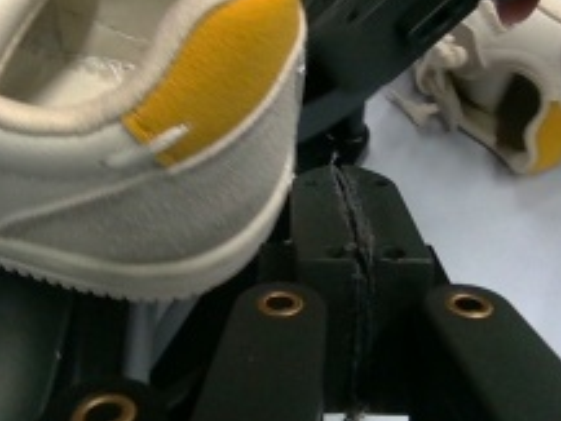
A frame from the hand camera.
I need the actual distance from point (342, 125) to point (378, 40), not the on-screen one. Round it.
Answer:
Approximately 0.13 m.
I need the actual distance from point (500, 94) to point (458, 313), not the on-screen one. Round it.
Answer:
Approximately 0.23 m.
I need the actual distance from point (321, 238) to point (453, 380), not the on-screen one. Round it.
Answer:
Approximately 0.03 m.
Given point (389, 213) and point (500, 94), return the one closer to the camera.
Answer:
Point (389, 213) is closest.
With point (458, 313) as zero, what's the depth of point (378, 40)? Round it.
Answer:
It's 0.07 m farther away.
Range to point (342, 125)? Round it.
Answer:
Around 0.27 m.
Given point (453, 380) and point (321, 238), return the one farther from the camera.
Answer:
Point (321, 238) is the more distant one.
